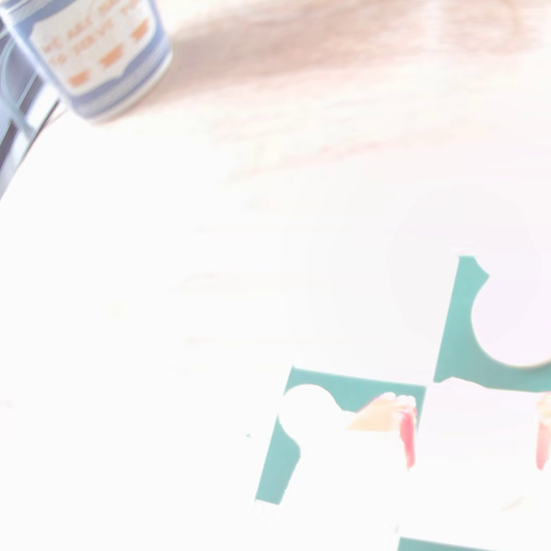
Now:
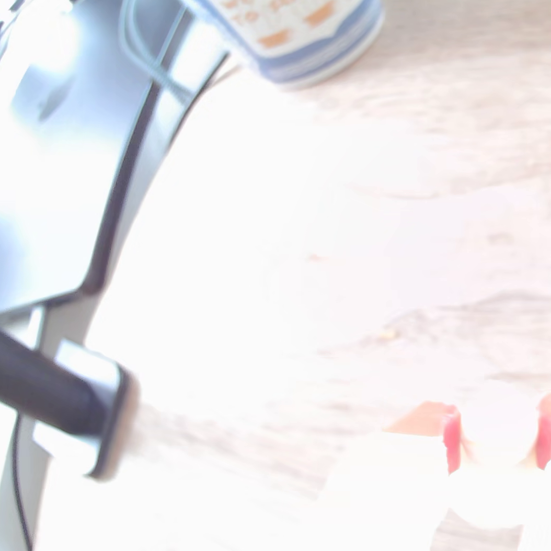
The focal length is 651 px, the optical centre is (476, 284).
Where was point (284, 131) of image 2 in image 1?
[83, 158]
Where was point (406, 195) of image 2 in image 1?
[147, 202]
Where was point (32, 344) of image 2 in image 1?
out of view
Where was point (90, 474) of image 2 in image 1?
out of view
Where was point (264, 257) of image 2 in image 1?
[52, 257]
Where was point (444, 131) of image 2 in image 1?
[184, 149]
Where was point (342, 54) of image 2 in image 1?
[131, 92]
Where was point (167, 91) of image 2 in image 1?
[21, 130]
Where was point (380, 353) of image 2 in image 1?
[107, 325]
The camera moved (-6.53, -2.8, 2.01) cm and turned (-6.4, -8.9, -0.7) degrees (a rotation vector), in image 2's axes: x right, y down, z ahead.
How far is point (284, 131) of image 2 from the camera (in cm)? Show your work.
Match in image 1: (83, 158)
Lens distortion: too large to triangulate
Depth ≈ 22.9 cm
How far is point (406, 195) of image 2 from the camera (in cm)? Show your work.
Match in image 1: (147, 202)
Lens distortion: too large to triangulate
Depth ≈ 19.8 cm
